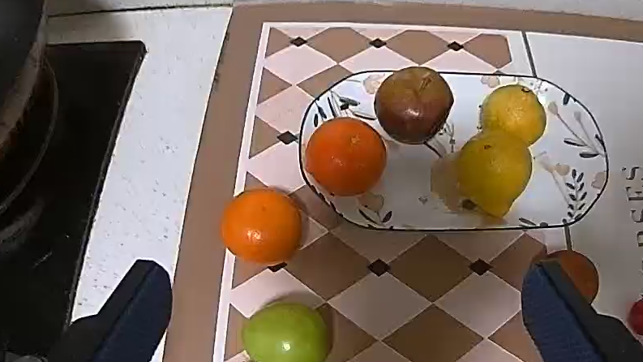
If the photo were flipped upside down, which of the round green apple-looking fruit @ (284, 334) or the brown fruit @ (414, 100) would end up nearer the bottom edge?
the brown fruit

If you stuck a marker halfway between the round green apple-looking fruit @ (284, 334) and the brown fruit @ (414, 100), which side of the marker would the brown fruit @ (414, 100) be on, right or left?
right

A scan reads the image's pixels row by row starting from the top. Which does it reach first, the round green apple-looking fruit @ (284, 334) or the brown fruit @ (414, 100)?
the brown fruit

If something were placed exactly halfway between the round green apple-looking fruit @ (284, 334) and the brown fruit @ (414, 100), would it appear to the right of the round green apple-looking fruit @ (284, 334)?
yes

